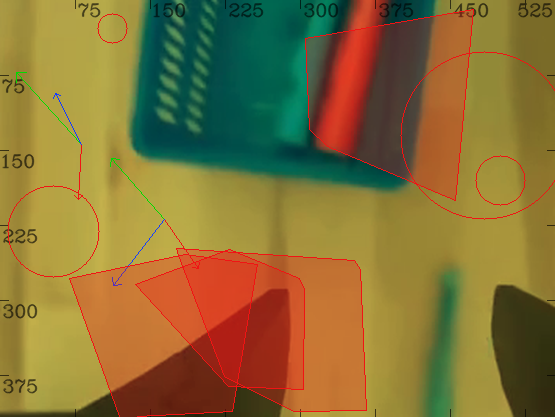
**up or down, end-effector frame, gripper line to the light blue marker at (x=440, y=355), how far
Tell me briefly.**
0.097 meters down in the wrist view.

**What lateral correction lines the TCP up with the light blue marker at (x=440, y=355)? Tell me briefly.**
0.037 meters right, roughly.

